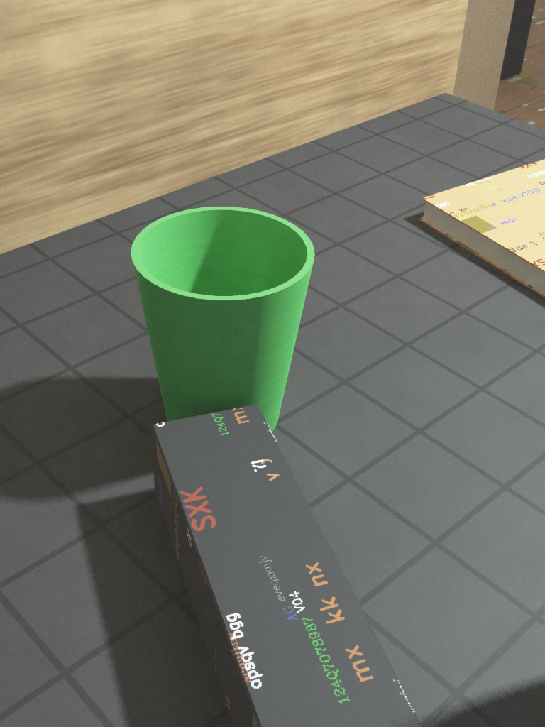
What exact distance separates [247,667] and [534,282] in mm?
327

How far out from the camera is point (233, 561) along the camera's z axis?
308 millimetres

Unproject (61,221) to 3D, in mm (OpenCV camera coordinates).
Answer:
(-130, -87, 556)

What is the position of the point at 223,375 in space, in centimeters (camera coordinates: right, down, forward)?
(-2.0, 0.5, 37.3)

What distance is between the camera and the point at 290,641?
284 mm

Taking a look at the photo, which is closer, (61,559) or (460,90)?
(61,559)

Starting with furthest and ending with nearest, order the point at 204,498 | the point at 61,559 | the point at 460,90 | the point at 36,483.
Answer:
the point at 460,90 → the point at 36,483 → the point at 61,559 → the point at 204,498

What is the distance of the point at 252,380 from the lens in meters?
0.379

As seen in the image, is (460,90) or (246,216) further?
(460,90)

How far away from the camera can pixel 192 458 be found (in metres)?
0.348

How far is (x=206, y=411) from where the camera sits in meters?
0.389

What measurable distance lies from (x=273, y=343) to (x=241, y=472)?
58 millimetres

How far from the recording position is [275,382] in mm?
391

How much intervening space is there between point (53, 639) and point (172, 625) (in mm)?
43

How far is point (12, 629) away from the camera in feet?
1.079

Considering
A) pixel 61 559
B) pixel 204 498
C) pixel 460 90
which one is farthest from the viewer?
pixel 460 90

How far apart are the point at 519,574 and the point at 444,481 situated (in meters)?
0.055

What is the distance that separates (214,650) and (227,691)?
0.015m

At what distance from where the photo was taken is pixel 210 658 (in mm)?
322

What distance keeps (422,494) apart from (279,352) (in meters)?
0.088

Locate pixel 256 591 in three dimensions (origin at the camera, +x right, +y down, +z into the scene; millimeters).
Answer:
(-5, 75, 299)

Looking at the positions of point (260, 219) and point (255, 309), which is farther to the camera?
point (260, 219)

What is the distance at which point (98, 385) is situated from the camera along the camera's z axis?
44.2 cm
